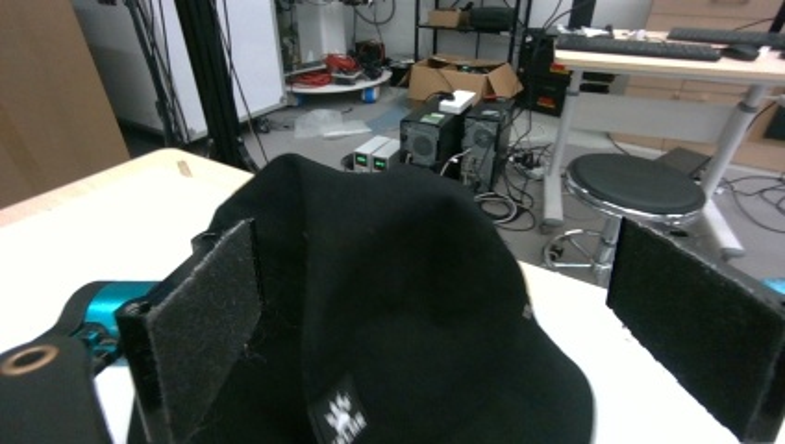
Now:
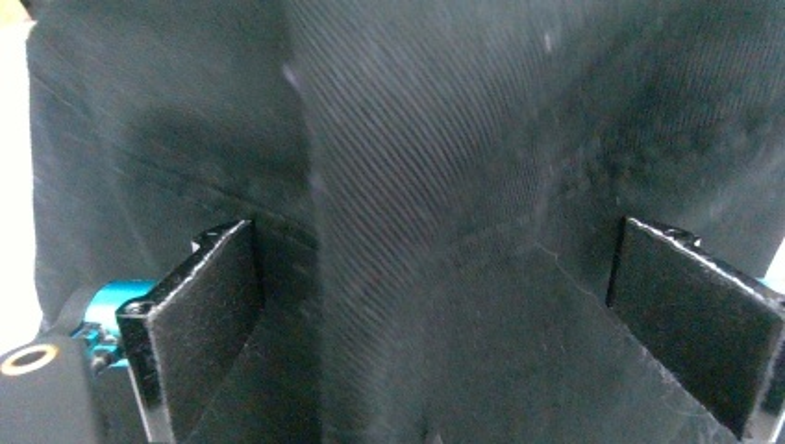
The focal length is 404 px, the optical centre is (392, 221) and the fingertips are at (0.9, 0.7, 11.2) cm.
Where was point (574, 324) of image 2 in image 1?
[433, 355]
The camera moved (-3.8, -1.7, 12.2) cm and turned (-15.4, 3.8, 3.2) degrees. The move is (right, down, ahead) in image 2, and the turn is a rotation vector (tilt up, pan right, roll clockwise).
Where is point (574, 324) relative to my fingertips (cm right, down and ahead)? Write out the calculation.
Match in image 1: (433, 355)
Lens distortion: small
Without the rotation = (433, 355) rotated by (15.4, -3.8, -3.2) degrees = (409, 240)
Shift in x = 409 - 574 = -165 px
Pixels from centre = 409 - 392 = 17 px
Depth = (focal length · move right - pixels from centre · move ahead) / shift = (404 · (-3.8) - 17 · 12.2) / (-165) = (-1535.2 - 207.4) / (-165) = -1742.6 / (-165) = 10.6 cm
Right of the camera = (x - centre x) · depth / focal length = (574 - 392) · 10.6 / 404 = 4.8 cm
Down from the camera = (y - centre y) · depth / focal length = (324 - 221) · 10.6 / 404 = 2.7 cm
Offset = (right, down, depth) - fingertips = (4.8, 2.7, 10.6) - (0.9, 0.7, 11.2) = (3.9, 2.0, -0.6) cm
Between the fingers? maybe
